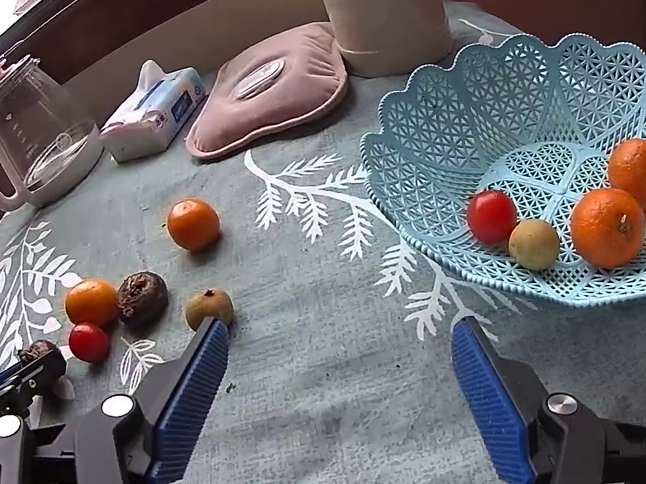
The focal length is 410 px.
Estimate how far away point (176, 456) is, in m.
0.073
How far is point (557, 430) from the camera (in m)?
0.066
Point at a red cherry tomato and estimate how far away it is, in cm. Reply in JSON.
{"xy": [491, 211], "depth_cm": 19.9}
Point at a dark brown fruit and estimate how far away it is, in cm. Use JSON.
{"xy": [141, 293], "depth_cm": 25.0}
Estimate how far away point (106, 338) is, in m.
0.243
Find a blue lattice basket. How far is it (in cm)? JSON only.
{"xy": [524, 118], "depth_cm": 26.1}
